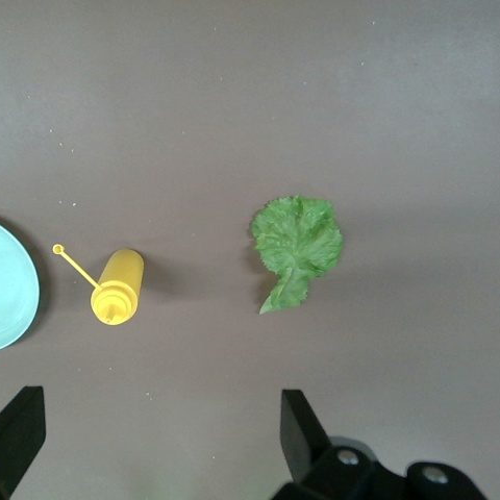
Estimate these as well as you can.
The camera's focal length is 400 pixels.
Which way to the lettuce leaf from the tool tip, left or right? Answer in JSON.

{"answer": "right"}

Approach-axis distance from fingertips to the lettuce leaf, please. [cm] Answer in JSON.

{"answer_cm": 36.9}

